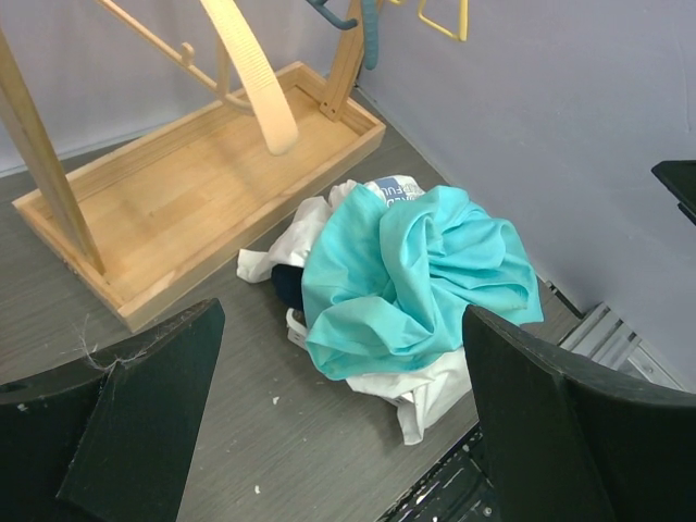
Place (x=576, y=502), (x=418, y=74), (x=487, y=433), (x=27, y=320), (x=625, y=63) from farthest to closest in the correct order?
(x=418, y=74)
(x=625, y=63)
(x=27, y=320)
(x=487, y=433)
(x=576, y=502)

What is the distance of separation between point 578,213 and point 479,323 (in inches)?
28.28

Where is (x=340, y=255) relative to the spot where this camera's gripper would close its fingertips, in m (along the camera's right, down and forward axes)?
(-0.006, -0.026, 0.350)

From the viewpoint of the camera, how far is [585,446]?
0.074 metres

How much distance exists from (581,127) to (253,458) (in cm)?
68.6

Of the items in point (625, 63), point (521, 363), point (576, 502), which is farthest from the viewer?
point (625, 63)

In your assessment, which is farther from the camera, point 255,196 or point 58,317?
point 255,196

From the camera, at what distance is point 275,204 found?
0.664 m

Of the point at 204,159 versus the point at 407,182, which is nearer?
the point at 407,182

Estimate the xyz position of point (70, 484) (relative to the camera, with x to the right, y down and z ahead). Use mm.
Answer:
(-46, 36, 69)

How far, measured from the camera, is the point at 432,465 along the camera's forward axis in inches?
22.27

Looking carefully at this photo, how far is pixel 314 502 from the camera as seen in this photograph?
51.1 centimetres

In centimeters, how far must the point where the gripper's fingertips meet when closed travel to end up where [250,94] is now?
16.9

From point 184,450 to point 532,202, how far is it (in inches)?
31.82

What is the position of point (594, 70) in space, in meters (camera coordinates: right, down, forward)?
(0.365, -0.286, 0.625)

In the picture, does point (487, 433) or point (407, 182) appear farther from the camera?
point (407, 182)

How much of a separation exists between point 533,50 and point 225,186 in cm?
54.8

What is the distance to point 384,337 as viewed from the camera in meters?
0.408

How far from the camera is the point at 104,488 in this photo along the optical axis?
7.8cm

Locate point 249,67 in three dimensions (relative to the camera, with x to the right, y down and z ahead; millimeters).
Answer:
(-59, -116, 252)

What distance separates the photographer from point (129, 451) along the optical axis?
0.086 meters

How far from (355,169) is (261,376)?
0.429 m

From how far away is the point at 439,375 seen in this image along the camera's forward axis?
52.7 centimetres

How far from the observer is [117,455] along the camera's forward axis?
0.269 ft

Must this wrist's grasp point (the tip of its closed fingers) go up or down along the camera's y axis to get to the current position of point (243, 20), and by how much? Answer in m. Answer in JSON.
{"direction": "up", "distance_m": 0.158}

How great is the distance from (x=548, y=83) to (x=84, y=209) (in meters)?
0.751

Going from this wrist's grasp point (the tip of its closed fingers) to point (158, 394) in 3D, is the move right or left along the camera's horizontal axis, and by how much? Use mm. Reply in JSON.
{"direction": "left", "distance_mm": 42}
